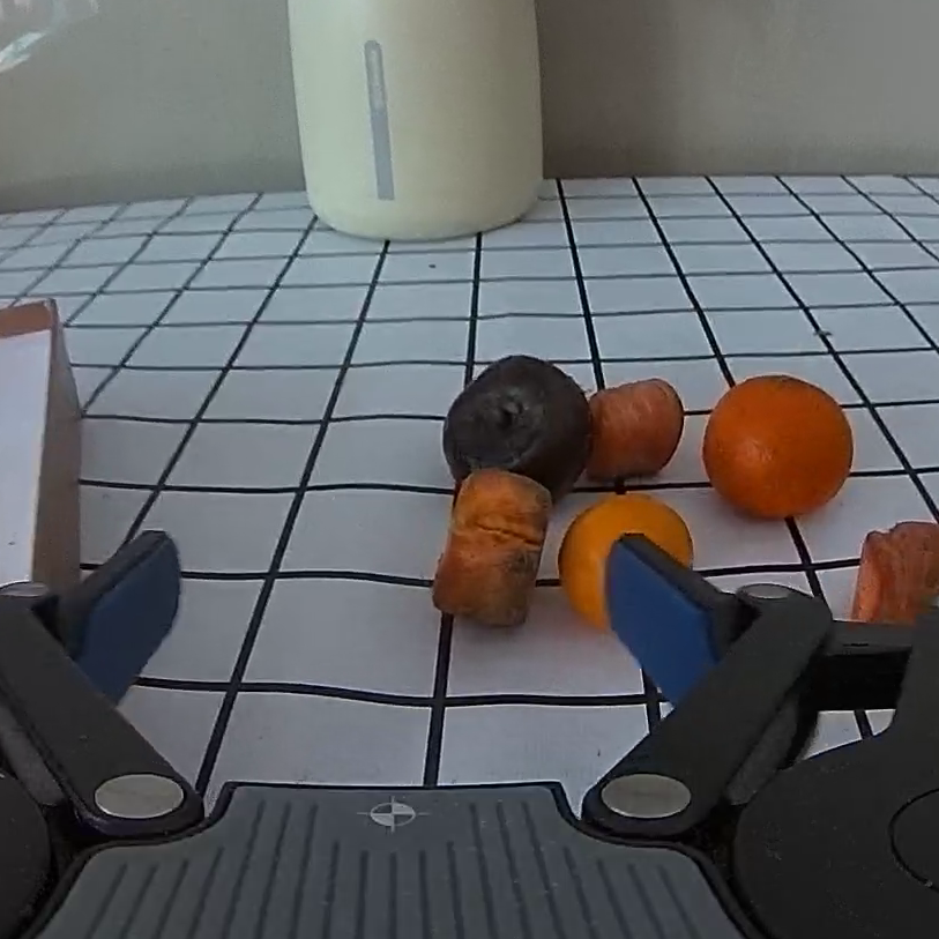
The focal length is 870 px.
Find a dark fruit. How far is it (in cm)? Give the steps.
Position in the image: (519, 419)
Edge pixels: (449, 410), (591, 435)
Apparent span = √((591 - 449)² + (435 - 410)²) = 144 px
Physical span ≈ 4.1 cm
Depth = focal length · physical span / apparent span = 870 · 4.1 / 144 = 24.8 cm
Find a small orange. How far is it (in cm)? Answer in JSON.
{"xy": [775, 440], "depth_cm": 21.1}
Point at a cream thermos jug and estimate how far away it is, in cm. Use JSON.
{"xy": [416, 60], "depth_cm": 40.2}
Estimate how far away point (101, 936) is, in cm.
4.5
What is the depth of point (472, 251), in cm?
42.6
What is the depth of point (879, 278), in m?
0.360
